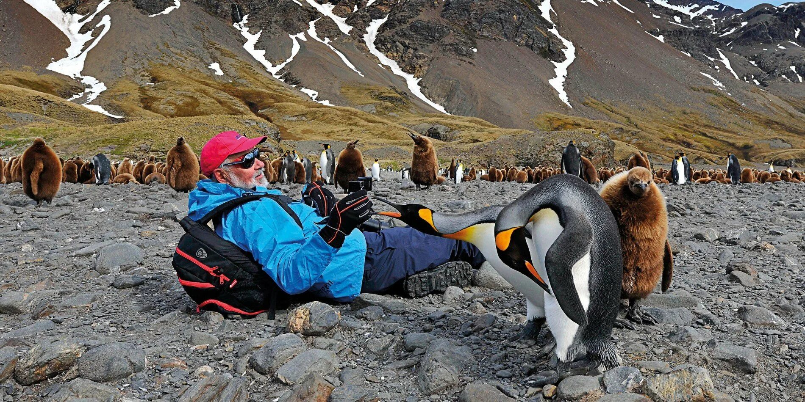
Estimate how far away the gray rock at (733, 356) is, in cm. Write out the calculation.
Edge pixels: (713, 351), (757, 363)
Actual span ≈ 21.6 cm
Apparent span = √((757 − 713)² + (363 − 351)²) = 46 px
Focal length ≈ 470 px
Depth = focal length × actual span ÷ apparent span = 470 × 21.6 ÷ 46 = 220.7 cm
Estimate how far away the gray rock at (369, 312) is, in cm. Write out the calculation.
Edge pixels: (355, 315), (383, 310)
Actual span ≈ 18.6 cm
Apparent span = √((383 − 355)² + (315 − 310)²) = 28 px
Depth = focal length × actual span ÷ apparent span = 470 × 18.6 ÷ 28 = 312.2 cm
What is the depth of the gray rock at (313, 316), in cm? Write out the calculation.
Edge pixels: (287, 318), (340, 318)
Actual span ≈ 30.5 cm
Apparent span = 340 − 287 = 53 px
Depth = focal length × actual span ÷ apparent span = 470 × 30.5 ÷ 53 = 270.5 cm
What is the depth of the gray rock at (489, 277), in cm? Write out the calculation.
Edge pixels: (484, 262), (511, 288)
Actual span ≈ 29.6 cm
Apparent span = √((511 − 484)² + (288 − 262)²) = 37 px
Depth = focal length × actual span ÷ apparent span = 470 × 29.6 ÷ 37 = 376.0 cm
